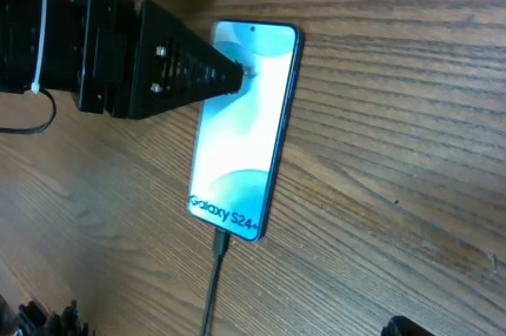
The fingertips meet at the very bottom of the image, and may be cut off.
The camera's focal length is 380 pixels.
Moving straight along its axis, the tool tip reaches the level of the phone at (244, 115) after 21.0 cm.
